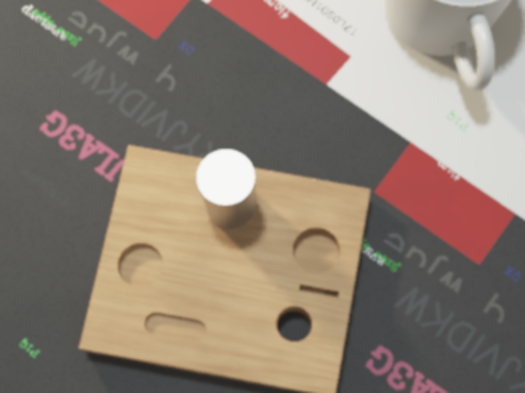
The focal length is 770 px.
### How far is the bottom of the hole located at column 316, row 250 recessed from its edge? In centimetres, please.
1.1 centimeters

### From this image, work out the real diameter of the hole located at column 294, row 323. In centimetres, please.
2.2 centimeters

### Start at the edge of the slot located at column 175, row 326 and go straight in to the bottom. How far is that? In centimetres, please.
0.5 centimeters

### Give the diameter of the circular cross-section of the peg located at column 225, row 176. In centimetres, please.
3.2 centimeters

